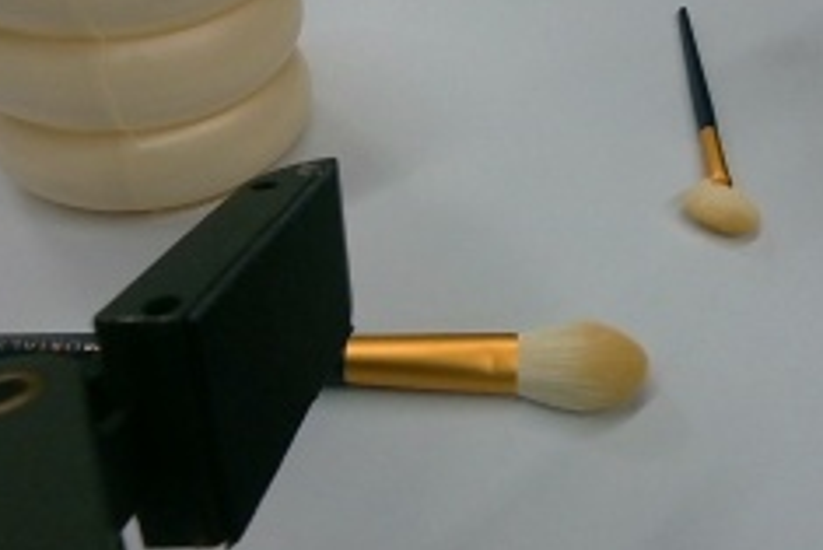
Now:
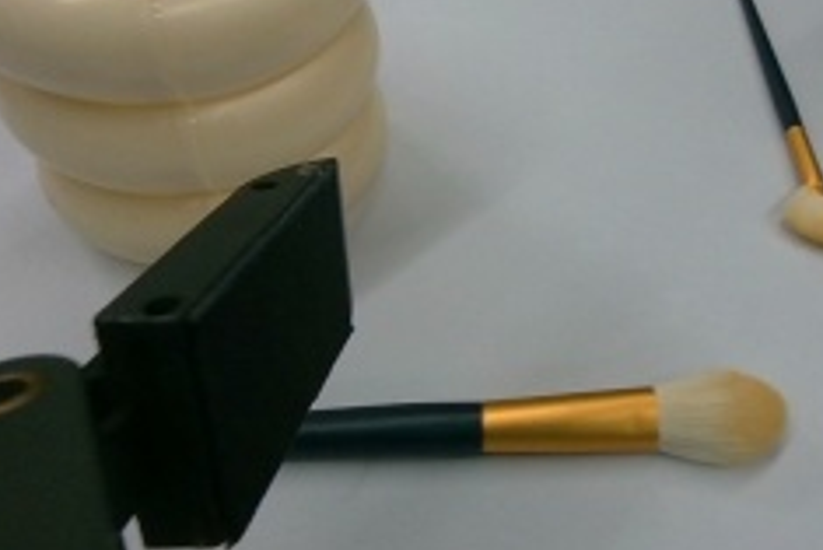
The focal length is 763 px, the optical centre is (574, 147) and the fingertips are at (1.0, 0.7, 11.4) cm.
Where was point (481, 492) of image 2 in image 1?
[337, 421]
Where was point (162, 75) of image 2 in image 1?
[75, 6]
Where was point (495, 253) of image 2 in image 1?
[397, 218]
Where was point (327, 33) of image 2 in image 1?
out of view
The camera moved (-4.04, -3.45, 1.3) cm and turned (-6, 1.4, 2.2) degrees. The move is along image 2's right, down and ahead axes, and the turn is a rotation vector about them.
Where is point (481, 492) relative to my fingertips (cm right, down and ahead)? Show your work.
In image 1: (337, 421)
Lens distortion: small
Without the rotation = (337, 421) rotated by (6, -1.4, -2.2) degrees = (333, 344)
Shift in x = 333 - 481 = -148 px
Pixels from centre = 333 - 574 = -241 px
Depth = (focal length * move right - pixels from centre * move ahead) / shift = (763 * (-4.04) - (-241) * 1.3) / (-148) = (-3082.52 - (-313.3)) / (-148) = -2769.22 / (-148) = 18.7 cm
Right of the camera = (x - centre x) * depth / focal length = (481 - 574) * 18.7 / 763 = -2.3 cm
Down from the camera = (y - centre y) * depth / focal length = (492 - 147) * 18.7 / 763 = 8.5 cm
From the fingertips = (right, down, depth) - fingertips = (-2.3, 8.5, 18.7) - (1.0, 0.7, 11.4) = (-3.3, 7.8, 7.3) cm
Between the fingers? no
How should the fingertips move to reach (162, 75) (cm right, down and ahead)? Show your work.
In image 1: (75, 6)
Lens distortion: small
Without the rotation = (75, 6) rotated by (6, -1.4, -2.2) degrees = (28, -61)
Shift in y = -61 - 75 = -136 px
Pixels from centre = -61 - 147 = -208 px
Depth = (focal length * move down - pixels from centre * move ahead) / shift = (763 * (-3.45) - (-208) * 1.3) / (-136) = (-2632.35 - (-270.4)) / (-136) = -2361.95 / (-136) = 17.4 cm
Right of the camera = (x - centre x) * depth / focal length = (162 - 574) * 17.4 / 763 = -9.4 cm
Down from the camera = (y - centre y) * depth / focal length = (75 - 147) * 17.4 / 763 = -1.6 cm
From the fingertips = (right, down, depth) - fingertips = (-9.4, -1.6, 17.4) - (1.0, 0.7, 11.4) = (-10.4, -2.3, 6.0) cm
Between the fingers? no
